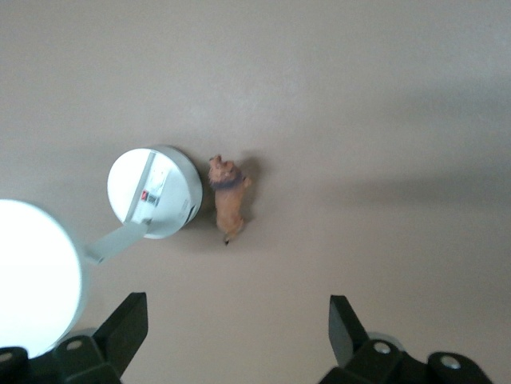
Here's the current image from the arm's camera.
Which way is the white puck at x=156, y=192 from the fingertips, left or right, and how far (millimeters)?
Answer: Left 122 millimeters
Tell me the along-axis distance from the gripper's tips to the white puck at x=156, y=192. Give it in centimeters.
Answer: About 24.1 centimeters
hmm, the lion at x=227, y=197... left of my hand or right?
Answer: Left
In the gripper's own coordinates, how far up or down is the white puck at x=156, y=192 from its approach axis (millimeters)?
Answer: Up 45 millimeters
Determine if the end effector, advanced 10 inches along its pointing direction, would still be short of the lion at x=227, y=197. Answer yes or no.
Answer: No
